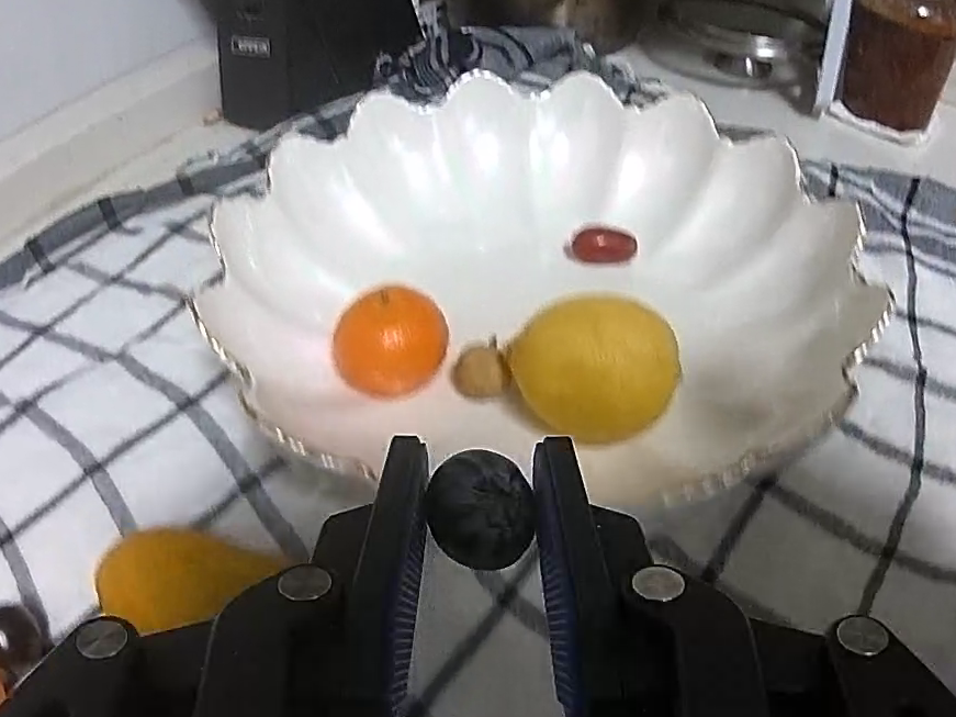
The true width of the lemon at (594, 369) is 0.06 metres.
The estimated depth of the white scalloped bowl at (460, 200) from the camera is 0.38 metres.
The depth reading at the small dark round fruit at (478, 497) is 0.11 metres.
